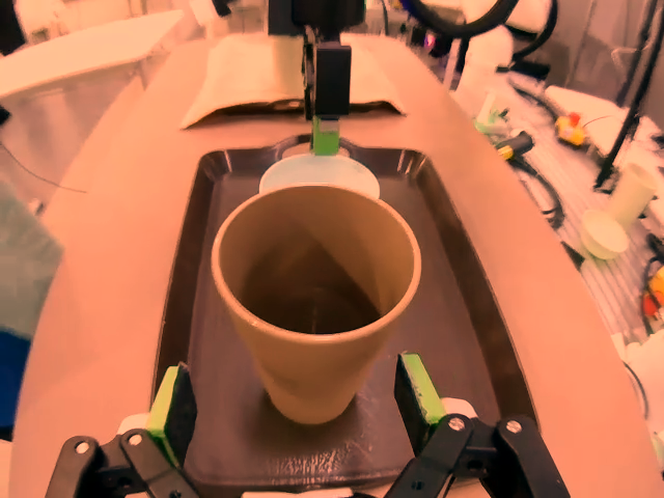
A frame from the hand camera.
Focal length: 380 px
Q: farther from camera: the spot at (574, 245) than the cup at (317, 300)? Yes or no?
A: Yes
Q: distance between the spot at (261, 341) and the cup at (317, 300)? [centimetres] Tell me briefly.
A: Roughly 11.0 cm in a straight line.
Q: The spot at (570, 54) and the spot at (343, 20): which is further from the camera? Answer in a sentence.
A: I think the spot at (570, 54).
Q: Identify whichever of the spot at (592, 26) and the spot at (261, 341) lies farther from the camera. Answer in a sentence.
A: The spot at (592, 26) is the more distant one.
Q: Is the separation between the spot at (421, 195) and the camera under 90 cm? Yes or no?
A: Yes
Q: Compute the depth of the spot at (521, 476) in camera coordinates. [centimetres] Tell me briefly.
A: 7.8 cm from the camera.
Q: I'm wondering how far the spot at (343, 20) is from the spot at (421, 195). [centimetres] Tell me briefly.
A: Roughly 23.8 cm.
